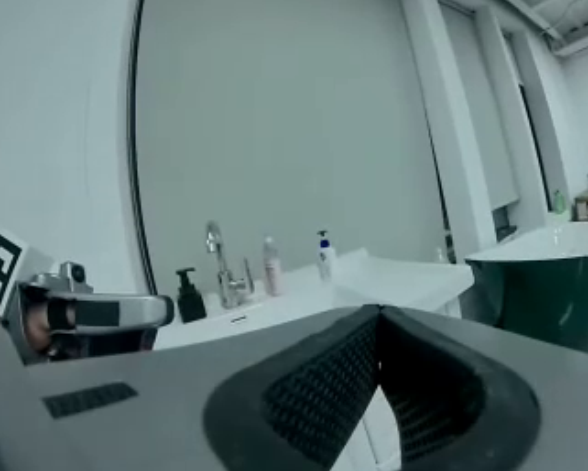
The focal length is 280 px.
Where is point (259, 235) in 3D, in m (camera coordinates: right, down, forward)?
(-0.136, 0.001, 1.142)

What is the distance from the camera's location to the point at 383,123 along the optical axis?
1338 millimetres

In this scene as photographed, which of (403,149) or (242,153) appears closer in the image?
(242,153)

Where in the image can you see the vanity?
(354, 286)

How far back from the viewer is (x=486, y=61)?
1.687m

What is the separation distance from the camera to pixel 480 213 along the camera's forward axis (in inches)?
53.32

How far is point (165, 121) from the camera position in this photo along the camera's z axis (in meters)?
0.994

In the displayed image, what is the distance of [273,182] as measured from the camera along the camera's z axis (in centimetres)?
115.3

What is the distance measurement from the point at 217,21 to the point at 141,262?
1.002 metres

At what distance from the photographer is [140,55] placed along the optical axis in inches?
36.72

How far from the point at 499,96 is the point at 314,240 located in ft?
6.693

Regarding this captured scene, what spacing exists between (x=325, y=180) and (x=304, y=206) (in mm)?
153

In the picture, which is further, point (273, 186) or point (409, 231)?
point (409, 231)

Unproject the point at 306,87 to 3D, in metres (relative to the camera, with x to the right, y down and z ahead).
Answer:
(0.029, -0.676, 1.178)

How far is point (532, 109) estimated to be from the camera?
77.57 inches

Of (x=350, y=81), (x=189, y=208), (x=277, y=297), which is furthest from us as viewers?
(x=350, y=81)

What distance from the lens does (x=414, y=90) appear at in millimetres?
1417

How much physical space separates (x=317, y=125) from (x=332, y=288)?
73.7 centimetres
